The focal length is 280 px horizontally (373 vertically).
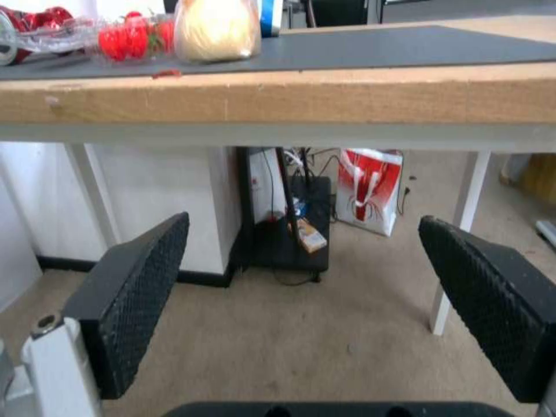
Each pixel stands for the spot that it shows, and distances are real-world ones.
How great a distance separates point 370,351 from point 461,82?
85.2 cm

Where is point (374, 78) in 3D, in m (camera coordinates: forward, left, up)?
(0.169, -0.058, 0.059)

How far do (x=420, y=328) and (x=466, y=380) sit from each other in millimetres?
171

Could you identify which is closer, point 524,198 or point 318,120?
point 318,120

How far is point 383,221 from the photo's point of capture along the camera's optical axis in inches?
51.27

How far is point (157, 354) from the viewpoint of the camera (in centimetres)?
91.6

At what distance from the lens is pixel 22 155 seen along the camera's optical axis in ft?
3.480

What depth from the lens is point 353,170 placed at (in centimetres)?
130.3

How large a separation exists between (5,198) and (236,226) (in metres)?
0.902

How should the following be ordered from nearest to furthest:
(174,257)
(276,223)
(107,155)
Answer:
(174,257), (107,155), (276,223)

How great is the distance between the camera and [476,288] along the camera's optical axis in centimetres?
8.7

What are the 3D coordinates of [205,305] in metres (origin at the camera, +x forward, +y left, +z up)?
(1.061, 0.278, -0.271)

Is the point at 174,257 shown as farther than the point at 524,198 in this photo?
No

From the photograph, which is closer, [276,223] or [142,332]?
[142,332]

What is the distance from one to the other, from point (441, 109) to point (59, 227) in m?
1.433

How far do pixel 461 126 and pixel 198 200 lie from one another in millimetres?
919

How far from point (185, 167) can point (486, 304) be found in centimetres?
96.5

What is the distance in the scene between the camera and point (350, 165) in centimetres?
131.1

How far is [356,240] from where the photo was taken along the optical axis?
4.318ft

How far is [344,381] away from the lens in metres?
0.820

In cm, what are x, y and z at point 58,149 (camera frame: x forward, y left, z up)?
(102.5, 81.1, 16.7)

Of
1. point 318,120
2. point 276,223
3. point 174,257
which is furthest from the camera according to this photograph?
point 276,223

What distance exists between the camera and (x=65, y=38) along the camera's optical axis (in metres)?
0.350
